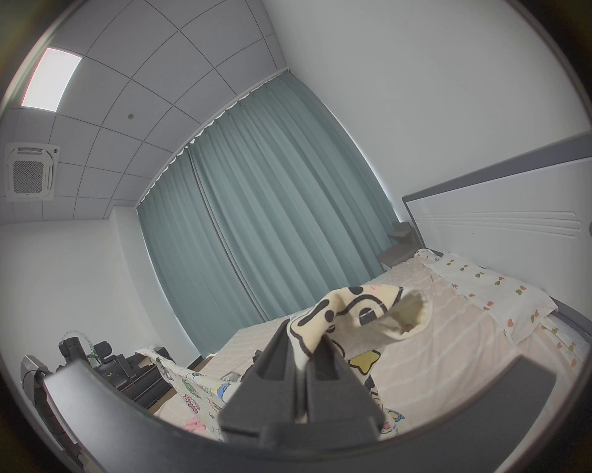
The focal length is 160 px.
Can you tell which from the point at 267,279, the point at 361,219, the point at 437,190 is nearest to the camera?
the point at 437,190

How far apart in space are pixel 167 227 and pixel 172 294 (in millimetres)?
1060

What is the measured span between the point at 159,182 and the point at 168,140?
0.735m

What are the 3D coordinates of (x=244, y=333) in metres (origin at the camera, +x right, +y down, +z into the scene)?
(-0.501, 0.954, 1.383)

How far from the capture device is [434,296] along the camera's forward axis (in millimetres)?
470

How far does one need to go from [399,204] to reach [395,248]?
417mm

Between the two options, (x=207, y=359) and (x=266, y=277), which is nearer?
(x=266, y=277)

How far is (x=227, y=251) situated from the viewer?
1.748 m

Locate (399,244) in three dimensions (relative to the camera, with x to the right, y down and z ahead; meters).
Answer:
(0.983, 0.073, 1.349)

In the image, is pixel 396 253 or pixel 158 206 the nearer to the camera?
pixel 396 253

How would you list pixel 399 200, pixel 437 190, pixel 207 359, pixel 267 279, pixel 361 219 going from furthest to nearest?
pixel 207 359 → pixel 267 279 → pixel 361 219 → pixel 399 200 → pixel 437 190

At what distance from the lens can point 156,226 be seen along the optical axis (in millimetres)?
2028

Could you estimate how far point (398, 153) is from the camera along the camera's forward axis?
829 millimetres

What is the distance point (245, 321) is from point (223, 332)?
48.4cm

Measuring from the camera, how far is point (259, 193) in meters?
1.630

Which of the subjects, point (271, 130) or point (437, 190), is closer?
point (437, 190)

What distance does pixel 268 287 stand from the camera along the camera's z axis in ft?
5.531

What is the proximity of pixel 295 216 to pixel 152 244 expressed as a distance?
2.442 metres

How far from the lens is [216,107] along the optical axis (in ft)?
5.144

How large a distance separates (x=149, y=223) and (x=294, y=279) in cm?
255.0

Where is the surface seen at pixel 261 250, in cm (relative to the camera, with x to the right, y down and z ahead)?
(-36.4, 14.1, 166.8)

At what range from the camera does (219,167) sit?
1717 mm

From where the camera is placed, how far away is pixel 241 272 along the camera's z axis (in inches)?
67.93
